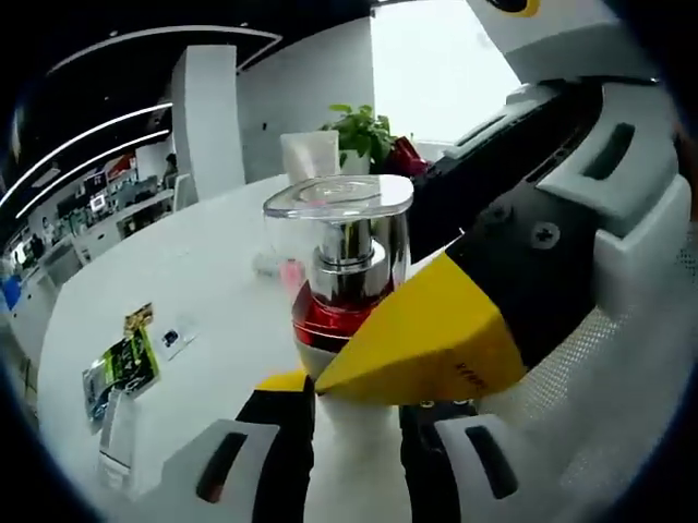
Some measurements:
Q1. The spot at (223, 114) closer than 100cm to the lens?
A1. Nope.

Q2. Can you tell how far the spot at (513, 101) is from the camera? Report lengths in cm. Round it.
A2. Approximately 7cm.

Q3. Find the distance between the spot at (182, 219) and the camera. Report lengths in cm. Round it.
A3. Approximately 70cm.

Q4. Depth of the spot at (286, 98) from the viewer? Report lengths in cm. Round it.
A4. Approximately 249cm.

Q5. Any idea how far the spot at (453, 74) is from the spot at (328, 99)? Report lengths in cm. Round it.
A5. Approximately 147cm.

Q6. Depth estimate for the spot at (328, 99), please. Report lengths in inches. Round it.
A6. Approximately 89in.

